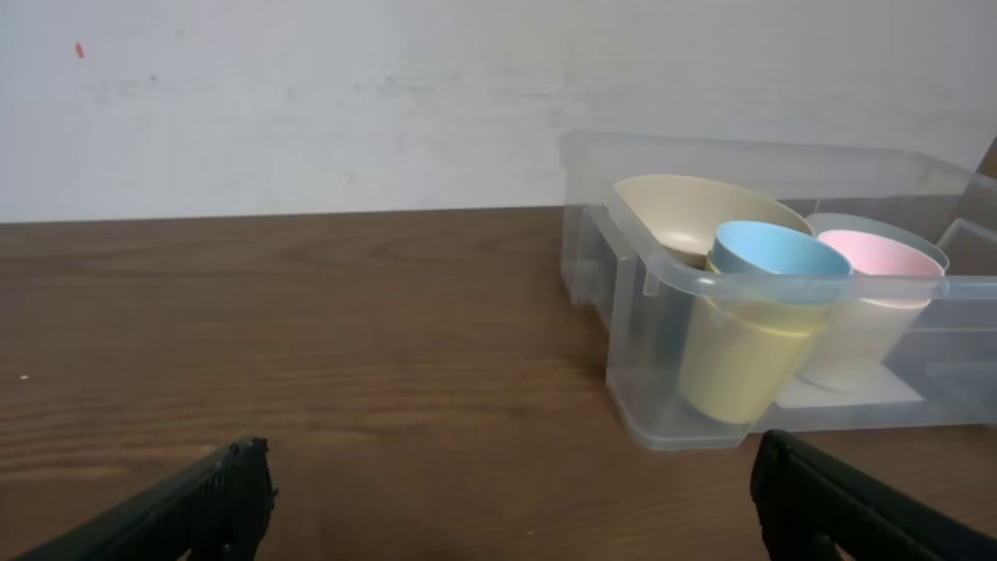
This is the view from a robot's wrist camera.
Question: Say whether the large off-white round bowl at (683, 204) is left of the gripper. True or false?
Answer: False.

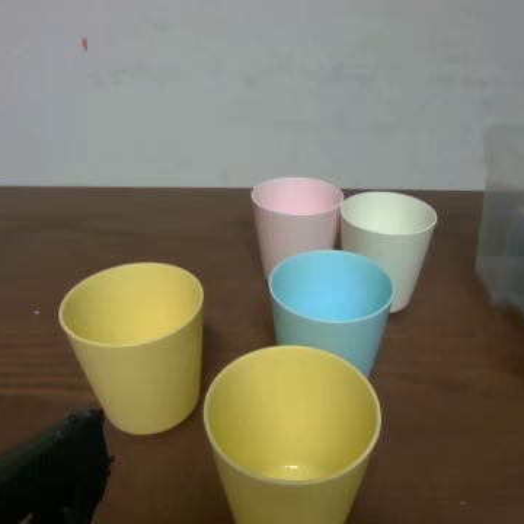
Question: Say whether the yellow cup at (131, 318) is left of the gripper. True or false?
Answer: True.

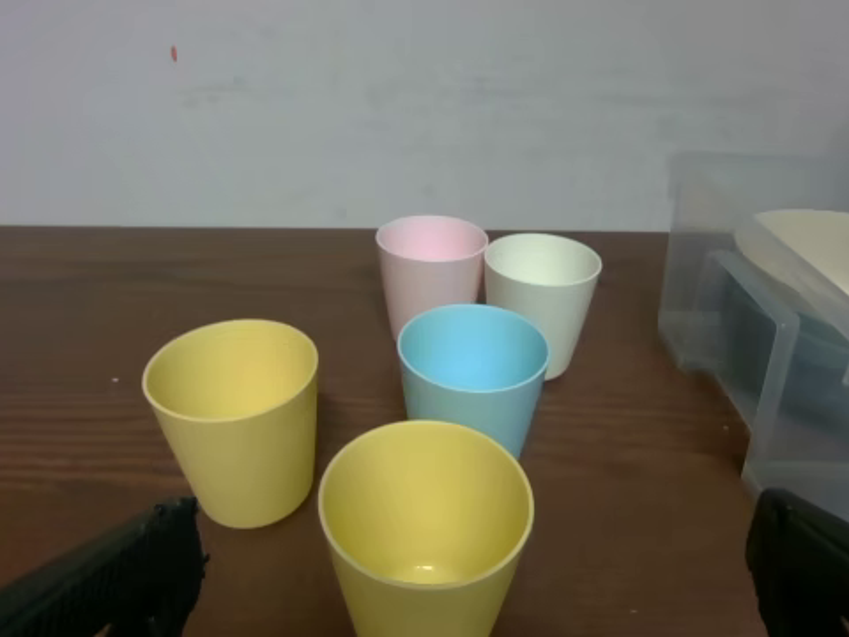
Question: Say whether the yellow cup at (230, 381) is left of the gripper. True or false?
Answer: True.

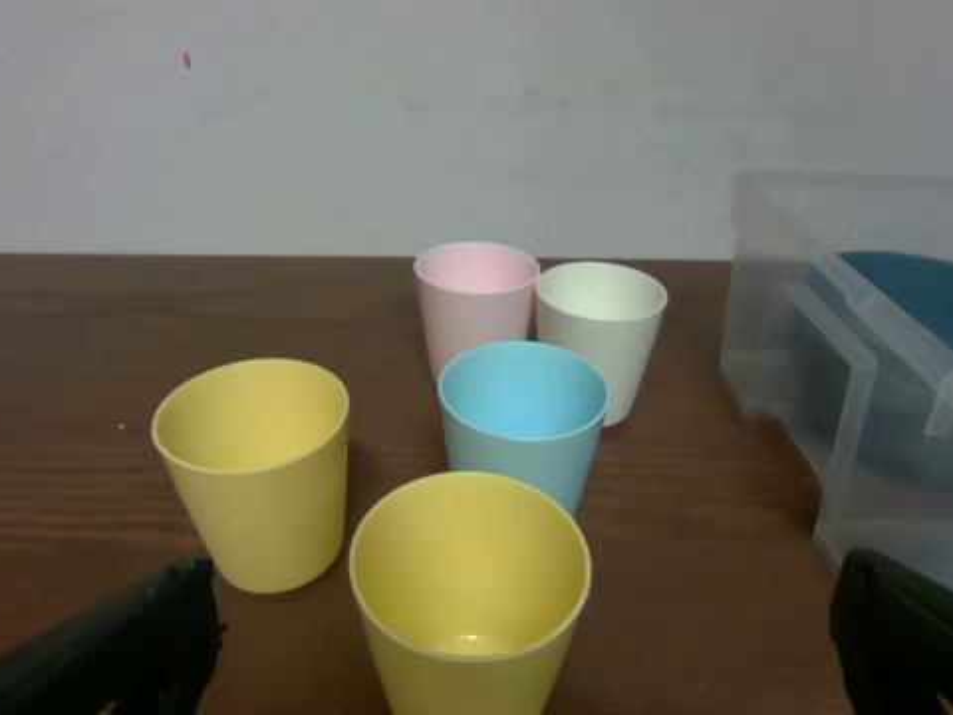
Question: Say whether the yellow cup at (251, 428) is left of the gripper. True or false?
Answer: True.

